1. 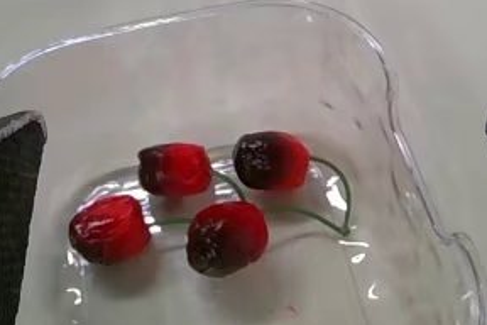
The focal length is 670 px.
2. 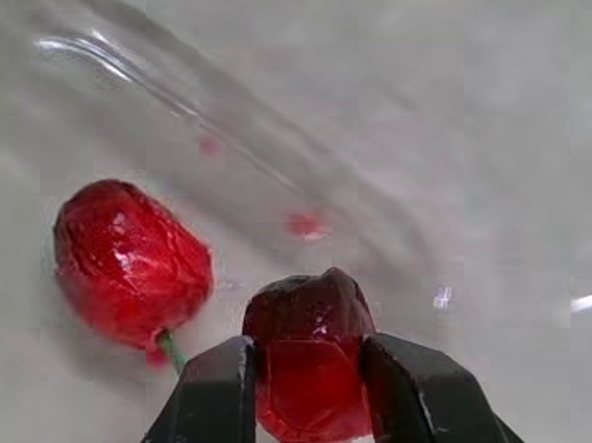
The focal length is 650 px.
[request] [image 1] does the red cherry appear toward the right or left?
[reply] Left.
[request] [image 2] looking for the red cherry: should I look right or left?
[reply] Left.
